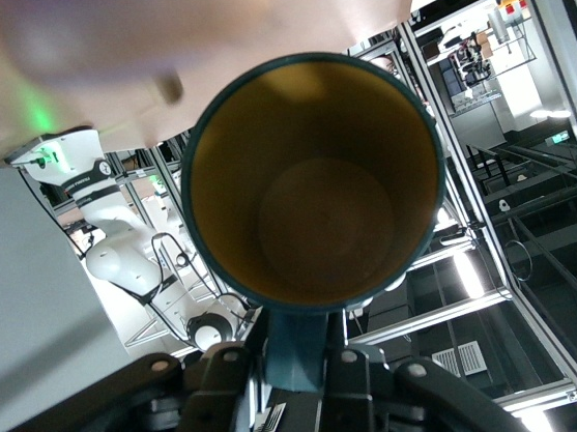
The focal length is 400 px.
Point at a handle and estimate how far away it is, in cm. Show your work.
Pixel: (297, 345)
Edges: (264, 349), (323, 353)
Size in the image = √((323 − 264)² + (353 − 349)²) = 59 px
Actual size ≈ 1.8 cm
Depth = focal length × actual size ÷ size in the image = 400 × 1.8 ÷ 59 = 12.2 cm
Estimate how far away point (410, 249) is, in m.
0.13
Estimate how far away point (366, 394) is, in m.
0.09
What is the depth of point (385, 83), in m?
0.12
